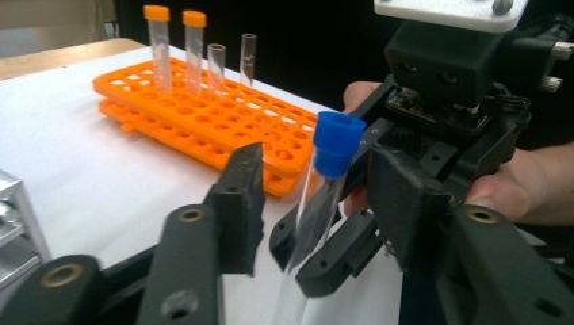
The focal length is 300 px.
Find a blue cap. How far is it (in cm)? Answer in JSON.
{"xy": [340, 127], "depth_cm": 9.4}
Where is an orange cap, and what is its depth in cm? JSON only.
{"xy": [155, 15], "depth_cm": 27.9}
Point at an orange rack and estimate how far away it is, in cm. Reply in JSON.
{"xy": [203, 125], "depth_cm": 28.7}
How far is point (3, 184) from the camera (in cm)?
15.5
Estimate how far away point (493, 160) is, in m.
0.133
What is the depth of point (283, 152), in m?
0.285
